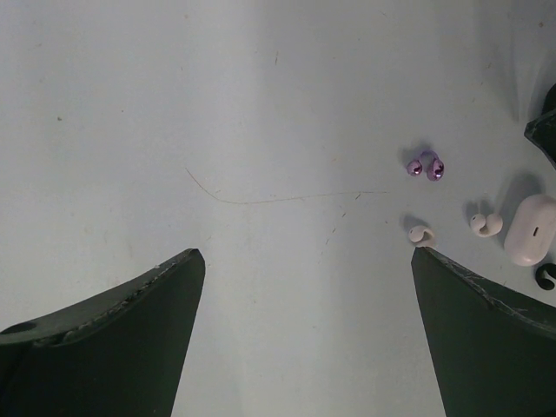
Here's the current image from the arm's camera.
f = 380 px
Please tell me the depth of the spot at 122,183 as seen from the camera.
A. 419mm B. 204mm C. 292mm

C

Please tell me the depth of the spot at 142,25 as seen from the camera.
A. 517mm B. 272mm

B

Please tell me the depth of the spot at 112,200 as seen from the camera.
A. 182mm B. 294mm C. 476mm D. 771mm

B

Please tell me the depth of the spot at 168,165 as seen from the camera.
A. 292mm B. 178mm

A

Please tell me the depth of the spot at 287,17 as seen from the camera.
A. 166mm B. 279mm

B

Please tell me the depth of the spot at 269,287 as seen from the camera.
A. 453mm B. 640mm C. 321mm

C

